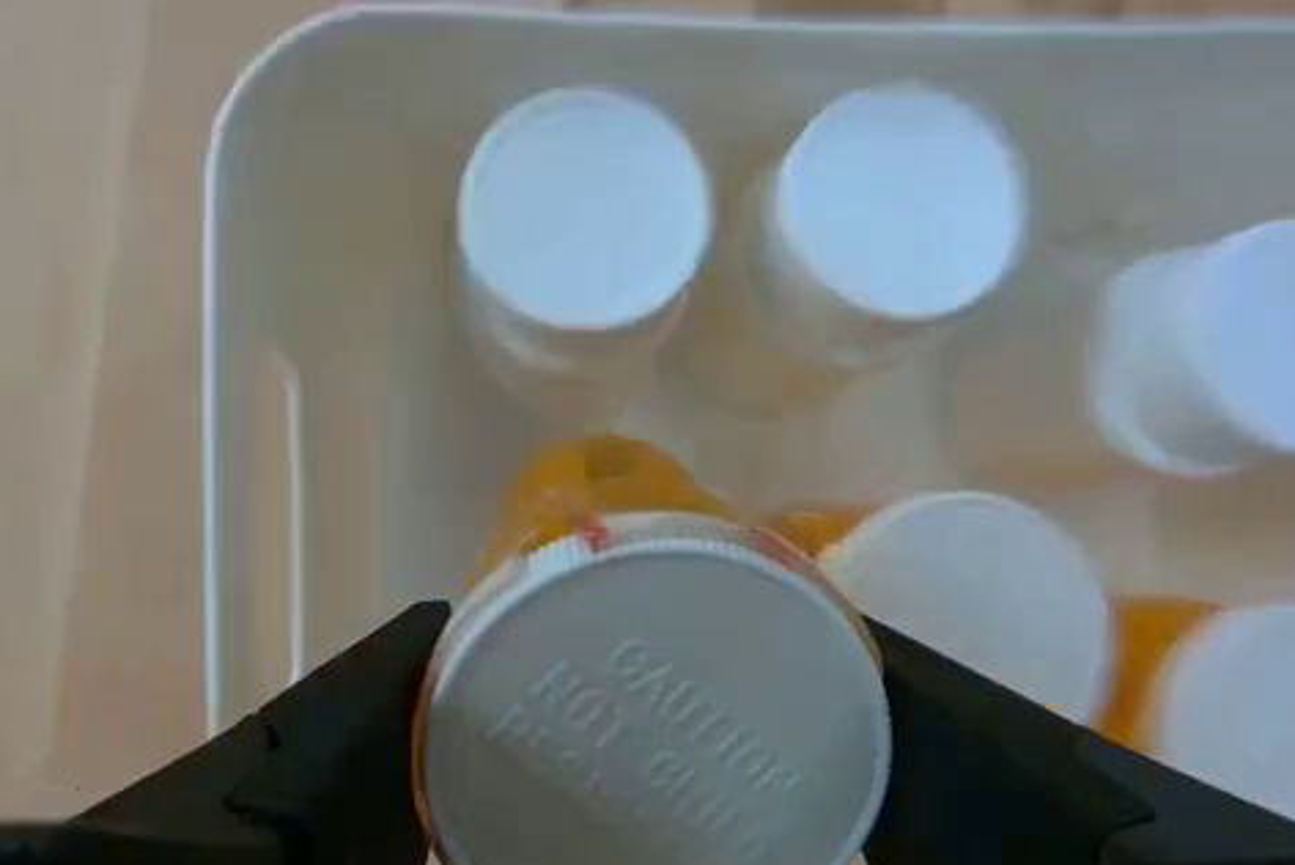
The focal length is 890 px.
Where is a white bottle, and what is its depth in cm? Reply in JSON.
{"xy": [882, 223], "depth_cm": 13.3}
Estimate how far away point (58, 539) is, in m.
0.194
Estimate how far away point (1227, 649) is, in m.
0.143
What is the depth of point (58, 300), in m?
0.195
